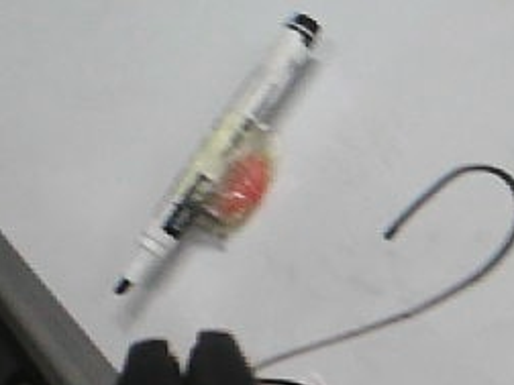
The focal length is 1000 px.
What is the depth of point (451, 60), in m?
0.386
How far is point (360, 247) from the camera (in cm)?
36.5
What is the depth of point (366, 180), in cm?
38.0
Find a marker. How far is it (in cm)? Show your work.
Location: (272, 78)
Edges: (121, 292), (314, 21)
Span in the image = √((314 − 121)² + (292 − 21)²) = 333 px
Actual span ≈ 13.7 cm
Depth = focal length × actual span / span in the image = 1000 × 13.7 / 333 = 41.1 cm
